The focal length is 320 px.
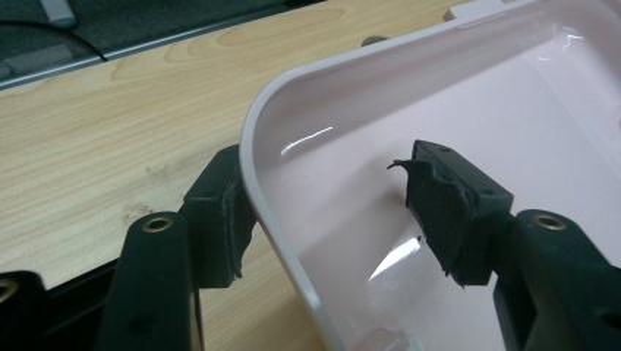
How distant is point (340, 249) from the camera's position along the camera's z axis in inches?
4.85

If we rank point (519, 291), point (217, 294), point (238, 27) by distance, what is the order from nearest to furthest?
point (519, 291) < point (217, 294) < point (238, 27)

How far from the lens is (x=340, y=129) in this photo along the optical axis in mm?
138

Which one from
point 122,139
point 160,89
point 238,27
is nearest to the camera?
point 122,139

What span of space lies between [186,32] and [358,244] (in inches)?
48.53

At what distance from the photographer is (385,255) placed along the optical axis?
0.129 meters

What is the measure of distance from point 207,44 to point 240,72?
0.131 feet

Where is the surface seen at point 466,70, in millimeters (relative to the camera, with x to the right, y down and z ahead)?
(85, -56, 171)

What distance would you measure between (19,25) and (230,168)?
1332 mm

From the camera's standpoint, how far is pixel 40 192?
0.192 meters

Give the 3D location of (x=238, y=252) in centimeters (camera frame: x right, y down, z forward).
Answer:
(-1.9, 2.1, 8.5)

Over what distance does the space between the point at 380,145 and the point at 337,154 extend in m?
0.023

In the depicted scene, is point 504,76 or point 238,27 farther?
point 238,27

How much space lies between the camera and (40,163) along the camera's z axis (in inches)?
7.84

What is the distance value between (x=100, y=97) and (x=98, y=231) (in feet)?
0.333

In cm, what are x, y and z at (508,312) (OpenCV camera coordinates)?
(4.5, 3.1, 7.0)

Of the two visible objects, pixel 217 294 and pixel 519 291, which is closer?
pixel 519 291

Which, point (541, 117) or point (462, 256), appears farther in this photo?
point (541, 117)

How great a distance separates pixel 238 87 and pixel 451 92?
0.164 metres

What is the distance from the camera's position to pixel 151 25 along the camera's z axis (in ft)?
3.654

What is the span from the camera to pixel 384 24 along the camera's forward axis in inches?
13.21

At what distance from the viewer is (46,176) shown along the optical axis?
197 millimetres

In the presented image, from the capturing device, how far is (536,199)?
16.6cm
